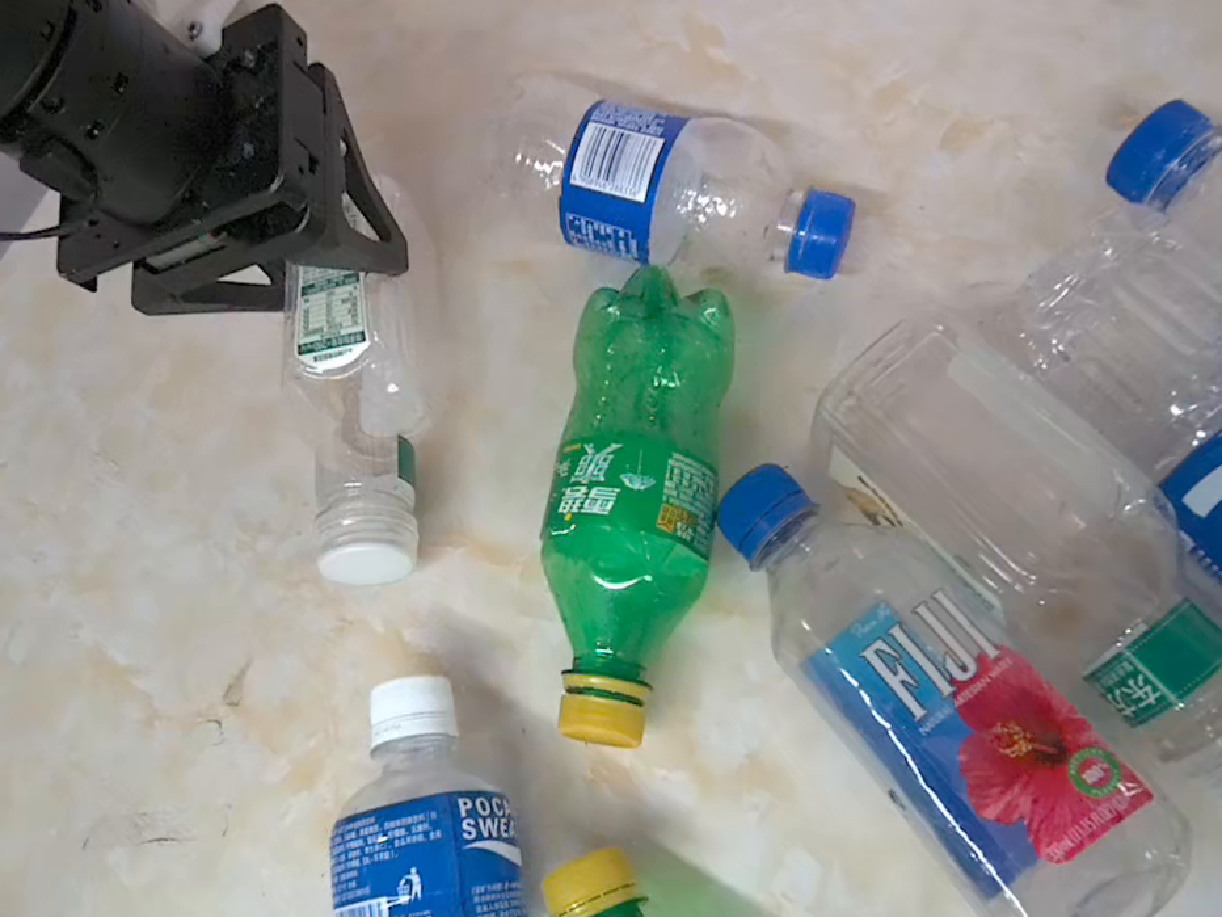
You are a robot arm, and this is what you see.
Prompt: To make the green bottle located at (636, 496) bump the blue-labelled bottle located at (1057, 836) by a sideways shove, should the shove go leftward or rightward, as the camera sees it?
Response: rightward

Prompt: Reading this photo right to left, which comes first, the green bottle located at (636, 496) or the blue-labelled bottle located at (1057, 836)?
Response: the blue-labelled bottle

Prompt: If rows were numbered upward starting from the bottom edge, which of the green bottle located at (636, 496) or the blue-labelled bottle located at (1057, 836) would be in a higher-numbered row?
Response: the green bottle

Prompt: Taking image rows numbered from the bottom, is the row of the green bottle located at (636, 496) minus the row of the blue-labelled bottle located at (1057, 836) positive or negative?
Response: positive

